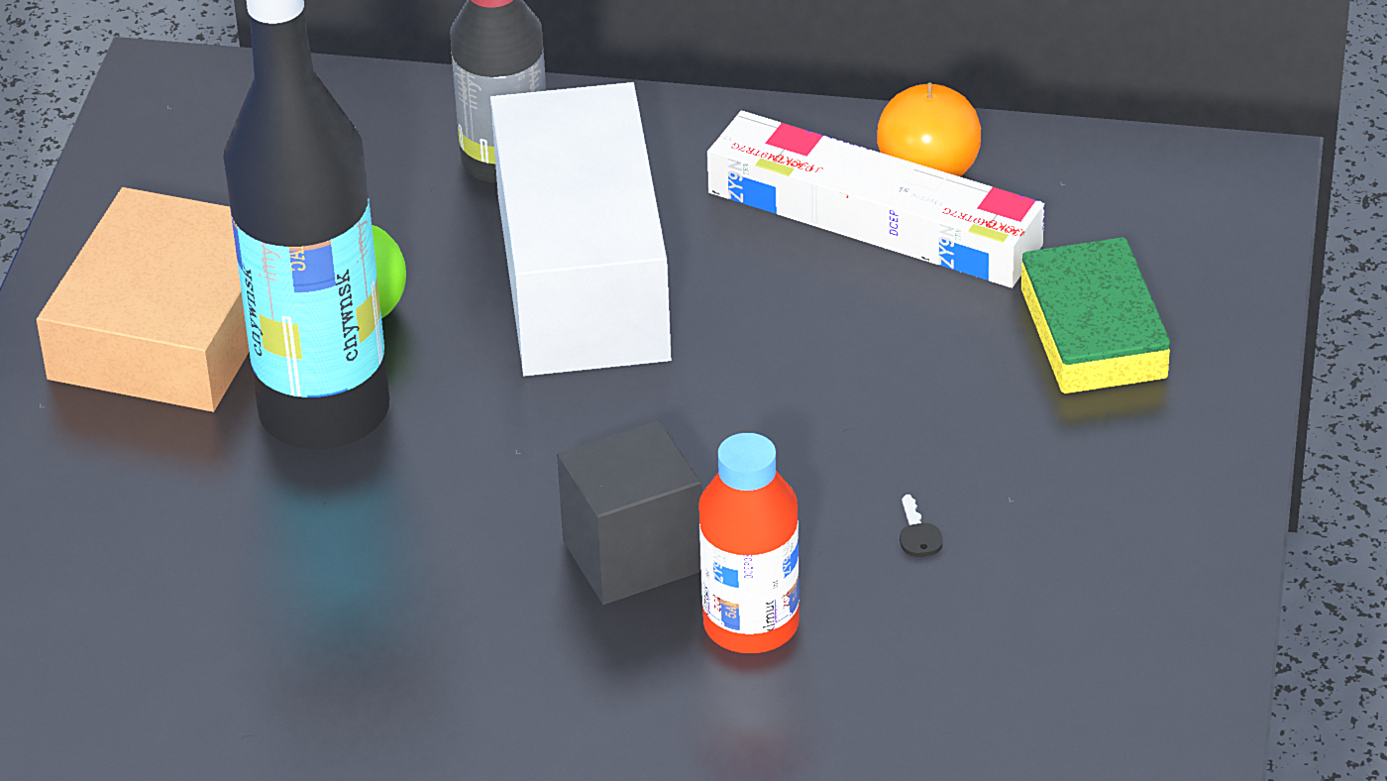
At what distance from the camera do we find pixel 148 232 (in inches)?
93.76

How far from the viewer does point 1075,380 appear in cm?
231.8

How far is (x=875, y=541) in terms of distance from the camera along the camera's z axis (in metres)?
2.241

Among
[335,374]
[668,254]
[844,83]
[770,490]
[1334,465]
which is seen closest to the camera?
[770,490]

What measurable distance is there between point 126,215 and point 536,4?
0.561 metres

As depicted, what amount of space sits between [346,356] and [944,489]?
0.342 m

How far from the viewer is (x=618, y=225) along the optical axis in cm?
232.7

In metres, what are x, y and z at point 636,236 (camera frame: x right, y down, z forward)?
(-0.032, -0.088, 2.319)

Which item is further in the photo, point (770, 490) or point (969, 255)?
point (969, 255)

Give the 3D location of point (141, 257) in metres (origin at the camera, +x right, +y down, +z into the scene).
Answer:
(-0.321, -0.077, 2.365)

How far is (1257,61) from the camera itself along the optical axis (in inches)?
110.46

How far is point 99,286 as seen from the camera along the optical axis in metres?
2.346

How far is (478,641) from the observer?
2.192m

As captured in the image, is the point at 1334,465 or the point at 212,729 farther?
the point at 1334,465

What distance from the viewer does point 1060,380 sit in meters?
2.322

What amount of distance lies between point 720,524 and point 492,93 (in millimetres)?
419

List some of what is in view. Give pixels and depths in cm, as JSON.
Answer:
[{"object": "bottle", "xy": [304, 245], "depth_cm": 220.9}, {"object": "sponge", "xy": [1095, 315], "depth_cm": 233.3}]

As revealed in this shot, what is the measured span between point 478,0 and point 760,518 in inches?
17.49
